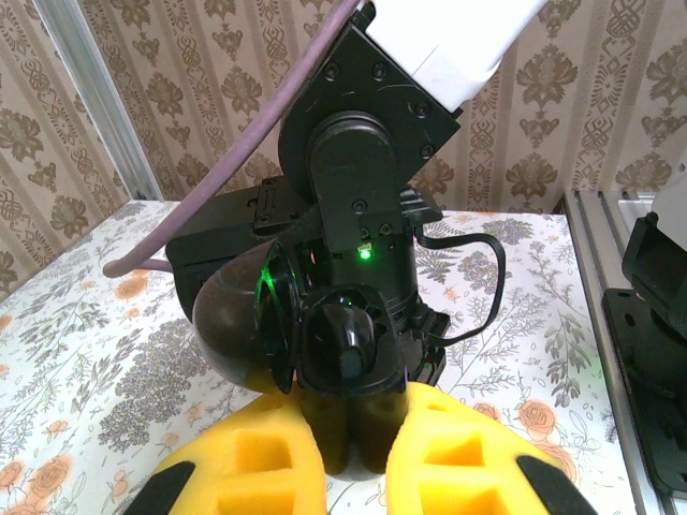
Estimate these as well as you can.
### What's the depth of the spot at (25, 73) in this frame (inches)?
23.4 inches

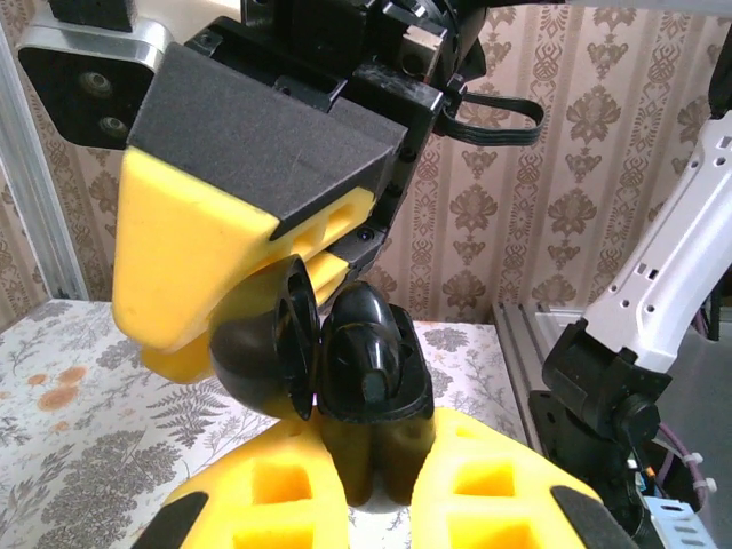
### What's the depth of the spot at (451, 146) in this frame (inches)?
24.2 inches

